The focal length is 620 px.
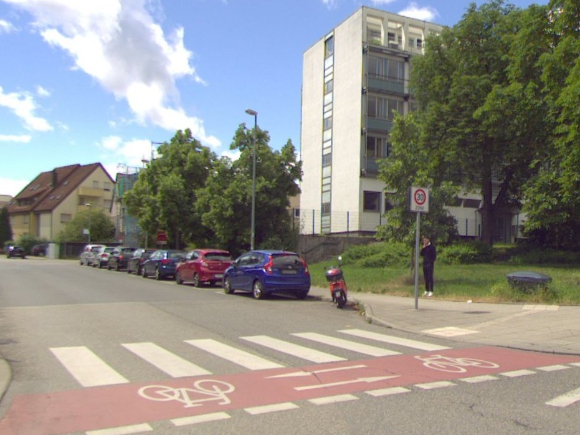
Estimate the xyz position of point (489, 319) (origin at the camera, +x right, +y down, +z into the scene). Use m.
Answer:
(4.29, 2.10, 12.75)

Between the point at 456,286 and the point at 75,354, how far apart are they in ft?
40.2

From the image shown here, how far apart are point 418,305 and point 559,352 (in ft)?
20.9

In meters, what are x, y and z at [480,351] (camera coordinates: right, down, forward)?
(2.89, 1.96, 9.06)

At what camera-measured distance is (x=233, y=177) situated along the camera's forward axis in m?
43.0

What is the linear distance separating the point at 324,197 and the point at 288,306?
3720cm

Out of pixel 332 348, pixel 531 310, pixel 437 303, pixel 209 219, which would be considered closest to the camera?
pixel 332 348

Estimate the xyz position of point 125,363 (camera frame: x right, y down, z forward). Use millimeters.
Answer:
(-2136, 1873, 8596)

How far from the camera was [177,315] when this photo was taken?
1432cm

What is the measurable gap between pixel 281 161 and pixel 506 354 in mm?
33642

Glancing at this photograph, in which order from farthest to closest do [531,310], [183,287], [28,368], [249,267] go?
[183,287], [249,267], [531,310], [28,368]

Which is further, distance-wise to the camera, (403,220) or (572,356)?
(403,220)

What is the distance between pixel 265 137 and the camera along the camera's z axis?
43643mm

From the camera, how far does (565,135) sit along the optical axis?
24.7 metres

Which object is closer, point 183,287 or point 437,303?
point 437,303

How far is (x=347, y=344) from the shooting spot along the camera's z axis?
32.9 ft

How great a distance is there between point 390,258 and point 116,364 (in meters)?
23.9

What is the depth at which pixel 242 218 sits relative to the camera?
40736 millimetres

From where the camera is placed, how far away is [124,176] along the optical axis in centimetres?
7327

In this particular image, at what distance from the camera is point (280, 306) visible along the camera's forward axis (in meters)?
16.3

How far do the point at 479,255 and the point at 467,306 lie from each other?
62.9ft

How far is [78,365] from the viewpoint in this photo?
27.9 ft

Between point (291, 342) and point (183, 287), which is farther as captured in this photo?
point (183, 287)
